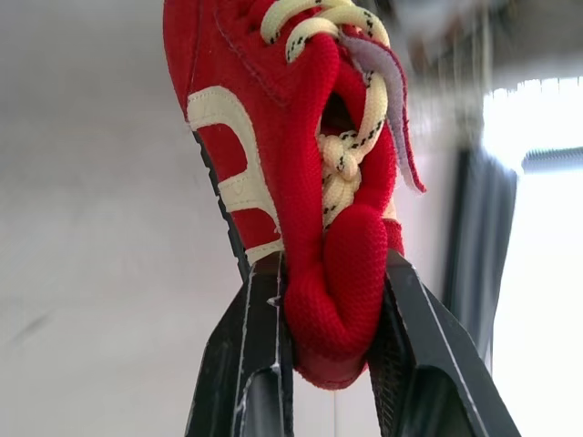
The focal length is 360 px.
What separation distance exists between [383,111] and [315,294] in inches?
1.65

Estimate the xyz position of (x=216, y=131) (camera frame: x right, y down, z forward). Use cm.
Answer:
(-2.2, -2.7, 10.7)

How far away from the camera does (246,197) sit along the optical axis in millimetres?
98

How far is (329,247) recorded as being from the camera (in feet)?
0.227

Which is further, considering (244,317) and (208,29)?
(208,29)

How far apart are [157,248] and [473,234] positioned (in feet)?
1.421

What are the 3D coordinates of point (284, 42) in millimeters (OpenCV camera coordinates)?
(-1, -43, 85)

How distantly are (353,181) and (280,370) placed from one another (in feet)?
0.137

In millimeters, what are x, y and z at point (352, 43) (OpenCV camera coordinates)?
(14, -39, 77)

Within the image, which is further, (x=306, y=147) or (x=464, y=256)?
(x=464, y=256)

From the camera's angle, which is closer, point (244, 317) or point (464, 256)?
point (244, 317)

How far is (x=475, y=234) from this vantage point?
0.512 metres

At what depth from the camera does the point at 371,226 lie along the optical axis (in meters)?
0.066

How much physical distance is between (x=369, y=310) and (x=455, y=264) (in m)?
0.489

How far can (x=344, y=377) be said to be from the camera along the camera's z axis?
70 millimetres

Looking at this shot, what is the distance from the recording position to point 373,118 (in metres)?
0.076

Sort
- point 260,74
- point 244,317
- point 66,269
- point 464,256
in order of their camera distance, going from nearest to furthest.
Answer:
point 244,317
point 260,74
point 66,269
point 464,256

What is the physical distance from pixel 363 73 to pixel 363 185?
25 millimetres

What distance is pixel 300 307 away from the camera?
0.064 metres

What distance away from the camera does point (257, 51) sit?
0.297ft

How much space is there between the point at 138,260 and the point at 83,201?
5.9 centimetres

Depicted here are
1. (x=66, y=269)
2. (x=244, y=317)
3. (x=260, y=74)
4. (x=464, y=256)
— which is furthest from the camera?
(x=464, y=256)

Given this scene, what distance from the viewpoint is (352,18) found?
0.078 m
